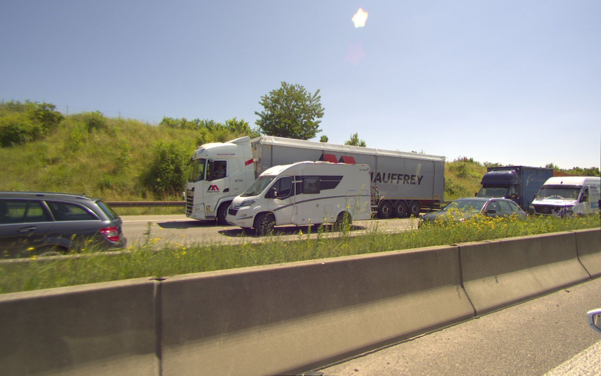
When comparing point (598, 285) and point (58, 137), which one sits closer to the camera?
point (598, 285)

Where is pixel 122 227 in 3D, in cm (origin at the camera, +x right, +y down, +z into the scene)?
(-335, 66, 574)

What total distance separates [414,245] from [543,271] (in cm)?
289

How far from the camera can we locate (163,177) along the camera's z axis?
22544 mm

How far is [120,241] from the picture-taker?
137 inches

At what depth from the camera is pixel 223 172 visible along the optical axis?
1374cm

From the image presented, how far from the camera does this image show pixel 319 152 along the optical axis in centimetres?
1608

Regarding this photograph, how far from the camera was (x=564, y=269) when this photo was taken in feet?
17.1

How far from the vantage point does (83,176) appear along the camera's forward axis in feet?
68.6

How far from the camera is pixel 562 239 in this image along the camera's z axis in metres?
5.47

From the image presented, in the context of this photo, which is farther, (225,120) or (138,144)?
(225,120)

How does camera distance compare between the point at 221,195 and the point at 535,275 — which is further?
the point at 221,195

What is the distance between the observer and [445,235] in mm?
4144

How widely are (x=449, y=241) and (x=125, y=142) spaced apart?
1156 inches

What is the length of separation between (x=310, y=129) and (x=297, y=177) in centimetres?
2704

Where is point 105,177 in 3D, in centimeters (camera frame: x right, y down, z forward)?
(-1351, -86, 2105)

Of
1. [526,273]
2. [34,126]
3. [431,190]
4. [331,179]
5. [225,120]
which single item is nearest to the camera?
[526,273]

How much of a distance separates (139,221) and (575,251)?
7204 mm

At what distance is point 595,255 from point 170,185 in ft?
74.6

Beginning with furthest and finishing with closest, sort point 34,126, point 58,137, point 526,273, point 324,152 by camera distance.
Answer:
point 58,137 → point 34,126 → point 324,152 → point 526,273

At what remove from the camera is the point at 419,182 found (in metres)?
20.2

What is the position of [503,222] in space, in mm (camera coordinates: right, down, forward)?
(3227, 491, 4951)

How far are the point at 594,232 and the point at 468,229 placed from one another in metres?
4.05
